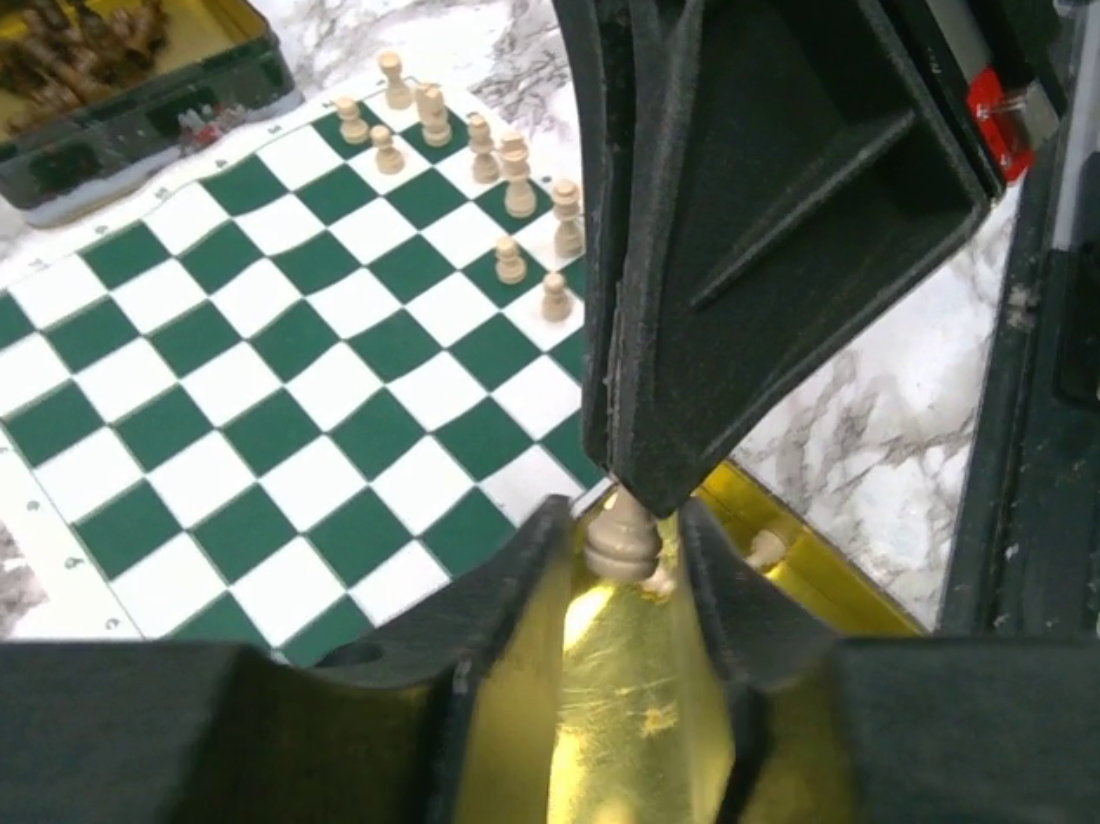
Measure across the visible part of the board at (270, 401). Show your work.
Real span ≈ 29.8 cm
Edges: (22, 551), (552, 233)
Span in the image = sqrt((552 - 22)^2 + (551 - 233)^2) = 618 px
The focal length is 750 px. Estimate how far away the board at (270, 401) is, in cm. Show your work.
Depth = focal length * real span / span in the image = 750 * 29.8 / 618 = 36.2 cm
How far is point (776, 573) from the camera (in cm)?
34.7
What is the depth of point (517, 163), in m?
0.409
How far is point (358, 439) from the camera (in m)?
0.369
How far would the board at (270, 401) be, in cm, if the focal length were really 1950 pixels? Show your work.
Depth = focal length * real span / span in the image = 1950 * 29.8 / 618 = 94.0 cm
